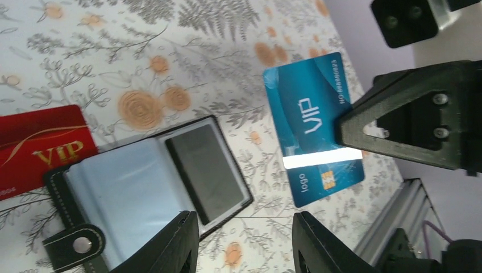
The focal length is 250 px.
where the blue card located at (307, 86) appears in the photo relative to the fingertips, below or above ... above
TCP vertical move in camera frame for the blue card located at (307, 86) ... up
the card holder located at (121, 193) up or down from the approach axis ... down
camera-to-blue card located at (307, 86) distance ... 145 mm
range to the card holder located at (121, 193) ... 182 mm
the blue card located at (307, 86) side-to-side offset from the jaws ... 35 mm to the right
